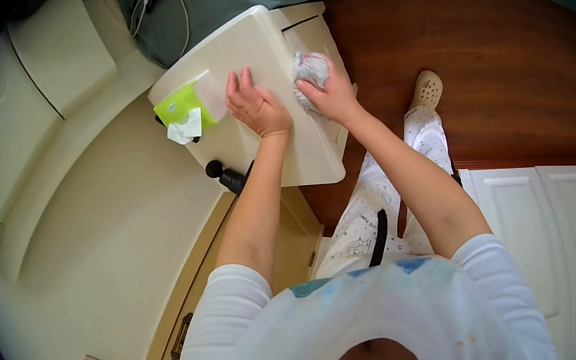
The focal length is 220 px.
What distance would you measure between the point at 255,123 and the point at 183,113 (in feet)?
0.451

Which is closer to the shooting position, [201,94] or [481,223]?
[481,223]

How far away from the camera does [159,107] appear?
0.389 meters

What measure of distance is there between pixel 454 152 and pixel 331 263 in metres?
0.720

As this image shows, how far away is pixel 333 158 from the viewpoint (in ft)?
1.438

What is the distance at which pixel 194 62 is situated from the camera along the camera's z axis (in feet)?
1.157

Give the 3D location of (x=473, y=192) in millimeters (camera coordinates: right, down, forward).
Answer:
(723, 37, 647)

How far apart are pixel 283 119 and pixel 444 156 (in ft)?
1.518

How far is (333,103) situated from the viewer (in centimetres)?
30.5

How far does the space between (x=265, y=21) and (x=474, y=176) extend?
92.3 centimetres

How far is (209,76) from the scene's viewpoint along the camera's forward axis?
1.173ft

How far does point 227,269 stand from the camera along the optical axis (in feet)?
0.831

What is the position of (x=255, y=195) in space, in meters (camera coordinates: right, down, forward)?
(-0.049, 0.023, 0.329)

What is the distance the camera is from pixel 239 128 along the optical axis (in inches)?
18.09

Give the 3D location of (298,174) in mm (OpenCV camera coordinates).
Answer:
(23, -13, 503)

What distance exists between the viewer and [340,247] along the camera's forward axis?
499 millimetres

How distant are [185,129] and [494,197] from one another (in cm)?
102.3

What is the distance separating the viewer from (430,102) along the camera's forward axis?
0.634 metres

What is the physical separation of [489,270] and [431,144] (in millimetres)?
534
